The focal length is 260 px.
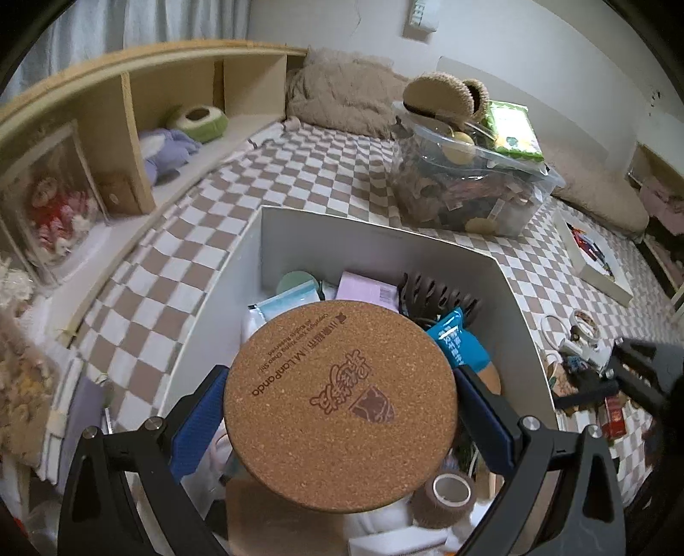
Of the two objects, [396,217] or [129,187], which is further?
[396,217]

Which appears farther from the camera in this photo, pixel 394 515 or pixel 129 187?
pixel 129 187

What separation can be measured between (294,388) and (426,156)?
1.420 feet

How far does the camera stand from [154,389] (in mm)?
203

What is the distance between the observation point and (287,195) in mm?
470

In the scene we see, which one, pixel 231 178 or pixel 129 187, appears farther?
pixel 231 178

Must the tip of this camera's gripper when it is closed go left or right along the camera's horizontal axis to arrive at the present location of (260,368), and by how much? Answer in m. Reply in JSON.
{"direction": "left", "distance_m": 0.032}

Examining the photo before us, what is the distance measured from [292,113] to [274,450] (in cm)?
98.7

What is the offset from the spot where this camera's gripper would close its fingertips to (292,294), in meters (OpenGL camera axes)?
(-0.044, 0.034, -0.116)

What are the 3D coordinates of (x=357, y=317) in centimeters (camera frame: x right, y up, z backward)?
(0.8, -1.1, -12.1)

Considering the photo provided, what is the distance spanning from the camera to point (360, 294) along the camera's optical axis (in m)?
0.261

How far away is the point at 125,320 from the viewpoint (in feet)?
0.788

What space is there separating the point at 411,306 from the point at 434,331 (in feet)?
0.134

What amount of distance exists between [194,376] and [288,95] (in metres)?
0.993

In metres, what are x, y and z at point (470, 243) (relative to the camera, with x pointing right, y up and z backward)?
(0.267, 0.102, -0.483)

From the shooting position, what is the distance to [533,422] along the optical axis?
6.1cm

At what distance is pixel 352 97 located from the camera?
72.1 centimetres

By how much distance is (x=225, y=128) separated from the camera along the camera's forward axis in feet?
1.875

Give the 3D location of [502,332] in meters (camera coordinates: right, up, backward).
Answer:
(0.164, -0.040, -0.225)

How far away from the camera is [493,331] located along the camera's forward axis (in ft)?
0.789

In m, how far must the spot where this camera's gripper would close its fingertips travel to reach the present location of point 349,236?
0.156

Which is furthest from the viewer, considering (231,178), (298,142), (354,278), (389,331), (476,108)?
(298,142)

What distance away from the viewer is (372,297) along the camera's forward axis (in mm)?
263

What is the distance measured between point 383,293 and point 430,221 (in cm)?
30.3

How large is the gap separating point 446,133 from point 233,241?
1.272 ft

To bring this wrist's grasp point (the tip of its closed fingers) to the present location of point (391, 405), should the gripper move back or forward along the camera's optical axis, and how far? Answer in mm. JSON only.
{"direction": "back", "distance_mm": 40}

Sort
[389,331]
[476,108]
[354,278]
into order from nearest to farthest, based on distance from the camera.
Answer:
[389,331]
[354,278]
[476,108]
